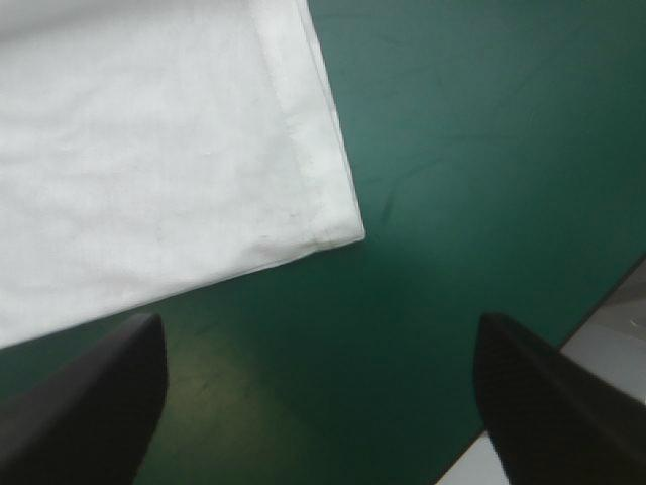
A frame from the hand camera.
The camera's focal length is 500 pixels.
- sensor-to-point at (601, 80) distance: 23 cm.
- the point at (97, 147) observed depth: 23 cm.
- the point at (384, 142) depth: 23 cm.
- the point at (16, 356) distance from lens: 23 cm.
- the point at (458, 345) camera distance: 23 cm.
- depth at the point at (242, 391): 23 cm.
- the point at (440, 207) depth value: 23 cm.
